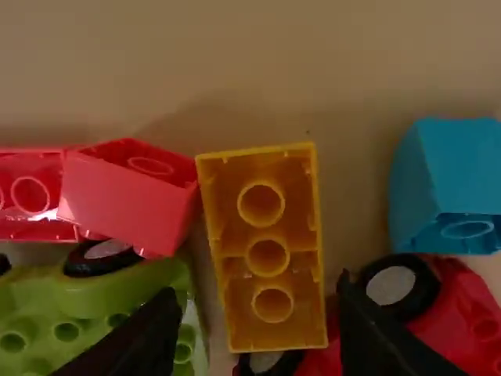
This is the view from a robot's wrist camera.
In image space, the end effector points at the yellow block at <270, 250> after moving up.
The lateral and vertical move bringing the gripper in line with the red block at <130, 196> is three centimetres to the left and four centimetres up.
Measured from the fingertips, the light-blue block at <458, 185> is six centimetres away.
